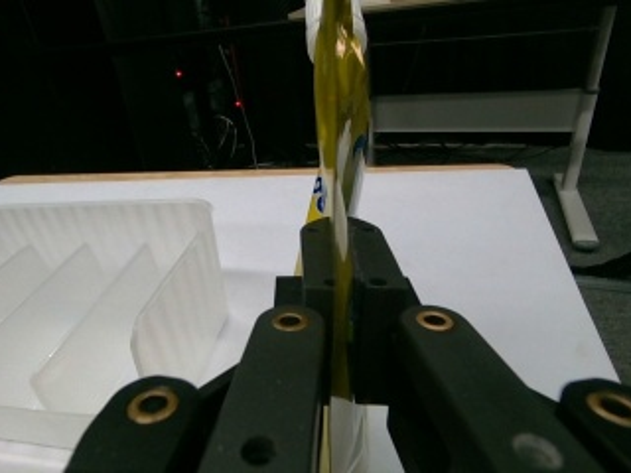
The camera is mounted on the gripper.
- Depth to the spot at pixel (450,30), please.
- 163.7 cm
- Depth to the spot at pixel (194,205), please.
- 29.2 cm
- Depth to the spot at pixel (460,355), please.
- 6.3 cm
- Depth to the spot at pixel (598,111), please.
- 179.7 cm
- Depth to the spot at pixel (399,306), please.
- 7.9 cm
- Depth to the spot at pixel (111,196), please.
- 53.9 cm
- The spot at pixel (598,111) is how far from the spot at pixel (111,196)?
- 195.7 cm
